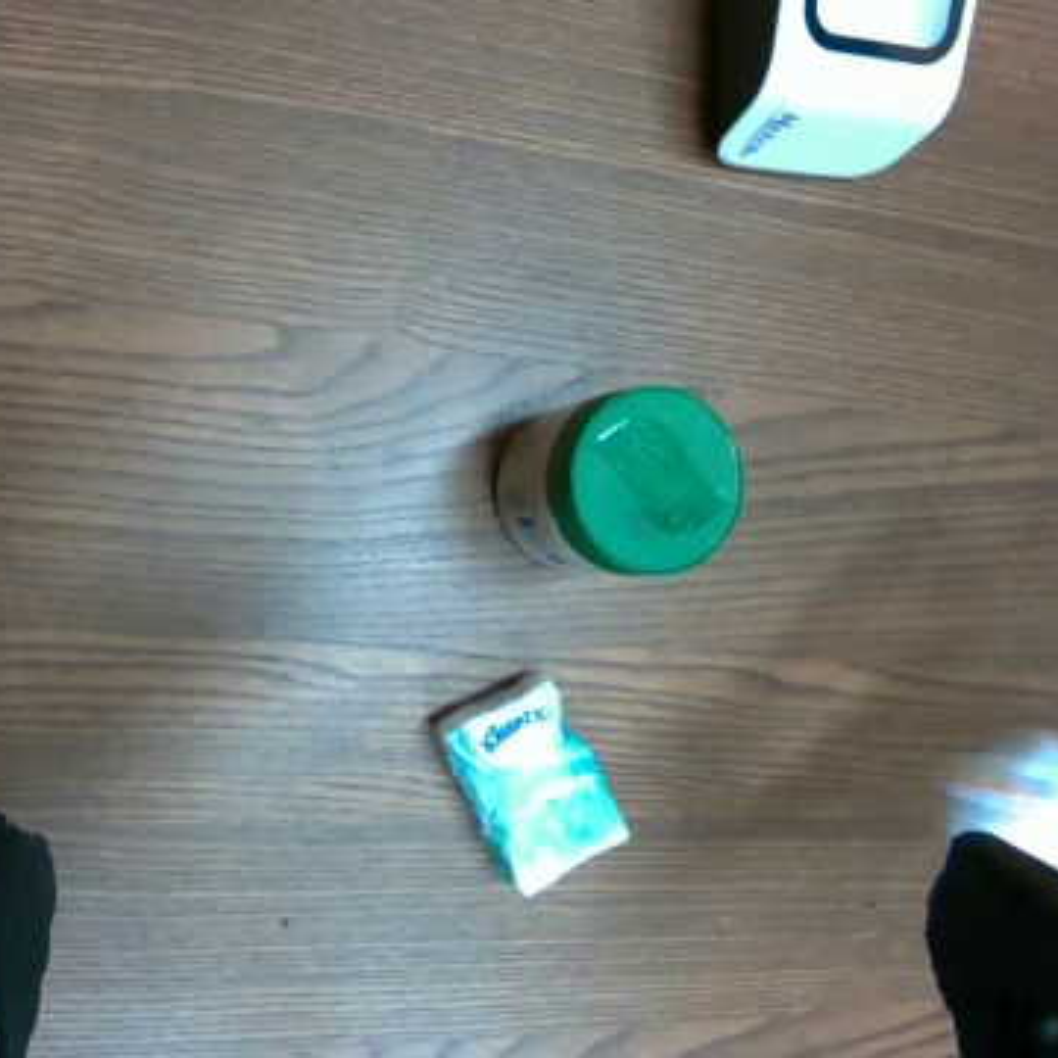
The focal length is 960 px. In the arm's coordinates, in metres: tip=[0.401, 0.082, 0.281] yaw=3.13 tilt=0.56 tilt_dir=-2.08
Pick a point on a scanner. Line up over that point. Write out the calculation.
Scanner: pixel (839, 83)
Where the gripper would land: (263, 634)
Offset right in the image: about 0.214 m
Offset up in the image: about 0.220 m
Image right, in the arm's axes = (cos(yaw), sin(yaw)) = (cos(3.13), sin(3.13)) = (-1.000, 0.012)
Image up, in the arm's axes = (-sin(yaw), cos(yaw)) = (-0.012, -1.000)
Move = offset right * image right + offset up * image up = 0.214 * (-1.000, 0.012) + 0.220 * (-0.012, -1.000) = (-0.217, -0.217) m
New position = tip + move = (0.401, 0.082) + (-0.217, -0.217) = (0.184, -0.135) m
Distance to move = sqrt((-0.217)^2 + (-0.217)^2) = 0.307 m
Lined up before the move (within 0.02 m)? 0.307 >= 0.02, so no
